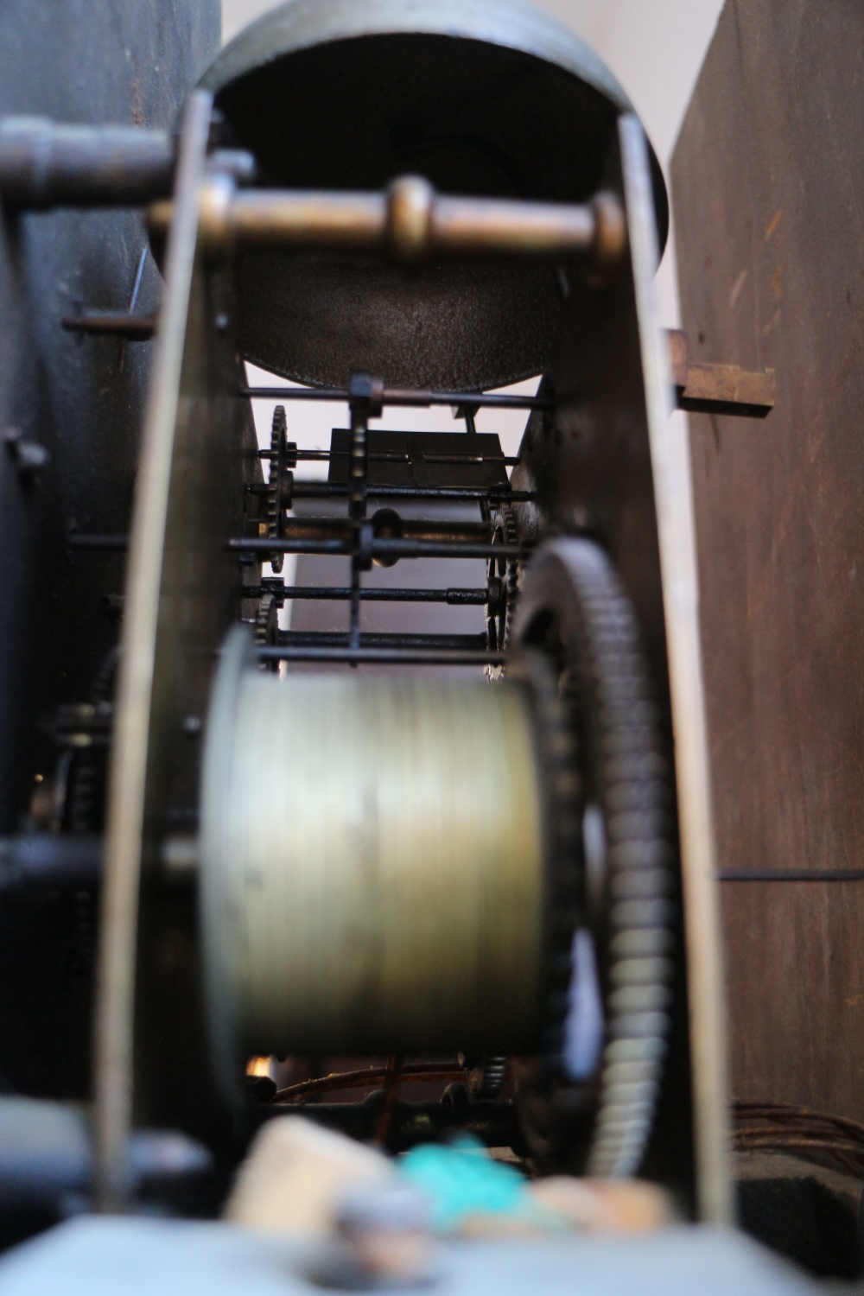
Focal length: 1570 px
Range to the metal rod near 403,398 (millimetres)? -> 292 mm
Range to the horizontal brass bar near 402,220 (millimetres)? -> 231 mm
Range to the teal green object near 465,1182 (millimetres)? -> 195 mm
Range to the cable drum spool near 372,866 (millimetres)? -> 227 mm
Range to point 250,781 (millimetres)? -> 231 mm
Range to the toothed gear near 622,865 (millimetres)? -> 208 mm
